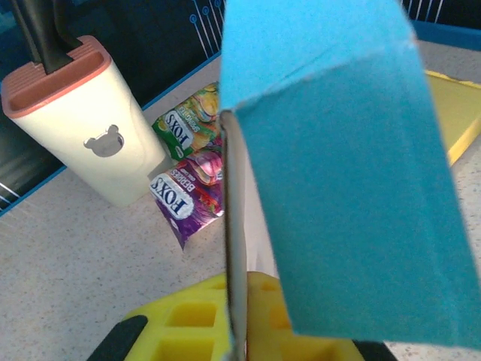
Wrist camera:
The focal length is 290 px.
The left-right offset of the purple snack packet with respect to the end effector is 76 mm to the left.
The forward distance from the fingertips along the gripper's pointing direction to the purple snack packet is 274 mm.
